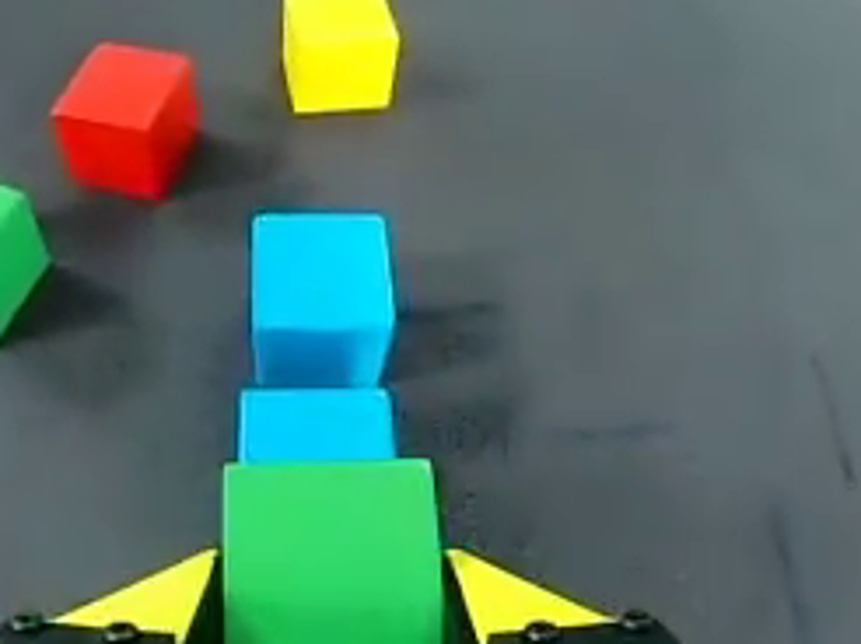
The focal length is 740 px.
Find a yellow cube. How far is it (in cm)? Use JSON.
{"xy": [341, 36], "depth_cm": 20.6}
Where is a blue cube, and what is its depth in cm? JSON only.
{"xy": [323, 309], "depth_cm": 15.5}
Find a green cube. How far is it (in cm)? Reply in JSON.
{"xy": [330, 565], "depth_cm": 9.3}
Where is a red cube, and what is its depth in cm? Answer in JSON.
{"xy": [120, 117], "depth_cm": 18.1}
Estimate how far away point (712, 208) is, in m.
0.220
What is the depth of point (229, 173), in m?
0.210
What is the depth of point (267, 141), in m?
0.218
